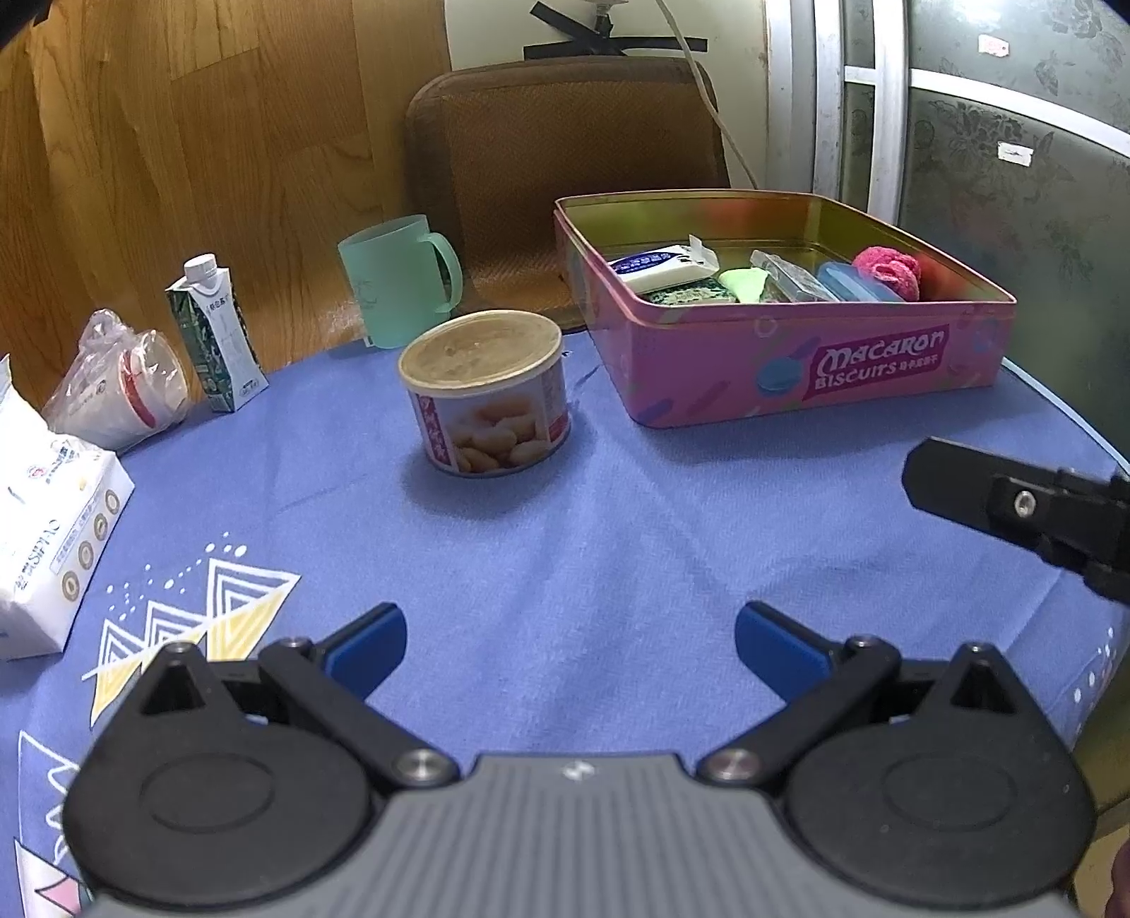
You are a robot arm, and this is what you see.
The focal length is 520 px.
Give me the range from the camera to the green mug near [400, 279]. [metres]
0.369 m.
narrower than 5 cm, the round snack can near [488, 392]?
No.
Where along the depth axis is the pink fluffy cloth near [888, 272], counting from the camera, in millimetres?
345 mm.
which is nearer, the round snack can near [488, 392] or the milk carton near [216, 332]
The round snack can.
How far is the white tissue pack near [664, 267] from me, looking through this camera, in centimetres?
35.5 cm.
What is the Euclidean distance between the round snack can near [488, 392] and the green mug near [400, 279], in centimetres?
21.3 cm.
